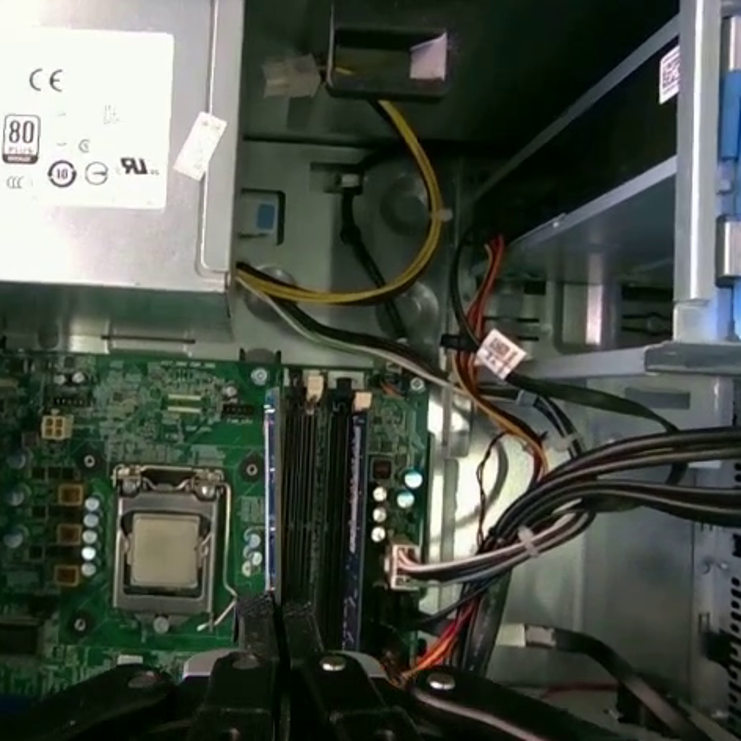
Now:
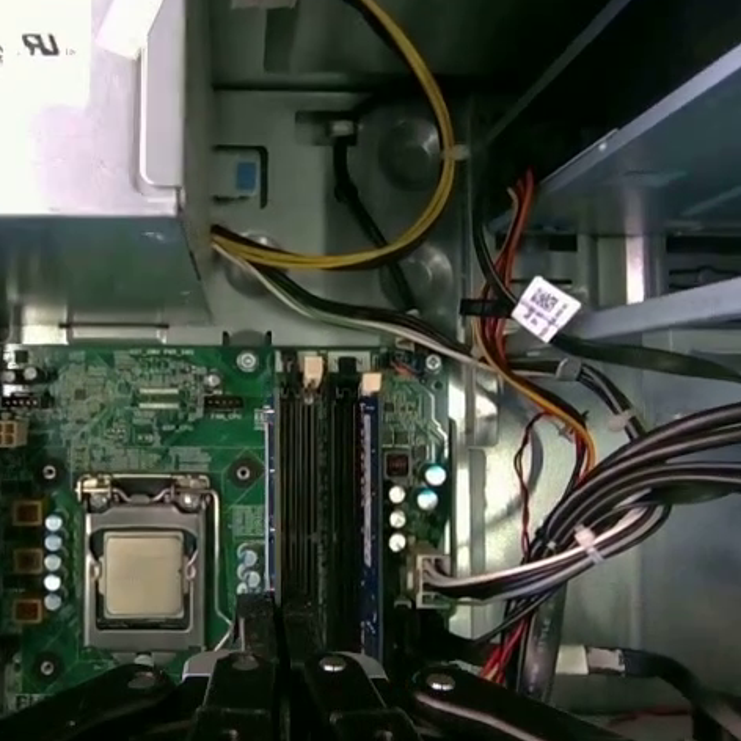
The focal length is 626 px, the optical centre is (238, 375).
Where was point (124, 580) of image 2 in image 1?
[149, 554]
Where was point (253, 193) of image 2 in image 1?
[271, 231]
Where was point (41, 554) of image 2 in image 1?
[80, 529]
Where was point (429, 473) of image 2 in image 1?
[408, 477]
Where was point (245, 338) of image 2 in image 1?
[259, 355]
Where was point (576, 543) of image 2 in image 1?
[519, 540]
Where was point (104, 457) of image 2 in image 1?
[136, 450]
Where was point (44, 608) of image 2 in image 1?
[81, 574]
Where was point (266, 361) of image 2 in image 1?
[275, 377]
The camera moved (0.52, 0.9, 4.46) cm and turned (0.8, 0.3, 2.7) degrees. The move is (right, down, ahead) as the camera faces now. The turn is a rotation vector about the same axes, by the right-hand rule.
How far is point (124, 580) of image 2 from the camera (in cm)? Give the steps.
Same point in image 1: (149, 554)
Lens distortion: small
Without the rotation = (149, 554) rotated by (-0.8, -0.3, -2.7) degrees = (154, 568)
Disparity in x = 154 - 124 = 30 px
Pixels from centre = 154 - 238 = -84 px
Depth = (focal length · move right - pixels from centre · move ahead) / disparity = (626 · 0.52 - (-84) · 4.46) / 30 = (325.52 - (-374.64)) / 30 = 700.16 / 30 = 23.3 cm
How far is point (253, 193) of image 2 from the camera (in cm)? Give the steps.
Same point in image 1: (271, 231)
Lens distortion: small
Without the rotation = (271, 231) rotated by (-0.8, -0.3, -2.7) degrees = (261, 239)
Disparity in y = 239 - 193 = 46 px
Pixels from centre = 239 - 375 = -136 px
Depth = (focal length · move down - pixels from centre · move ahead) / disparity = (626 · 0.9 - (-136) · 4.46) / 46 = (563.4 - (-606.56)) / 46 = 1169.96 / 46 = 25.4 cm
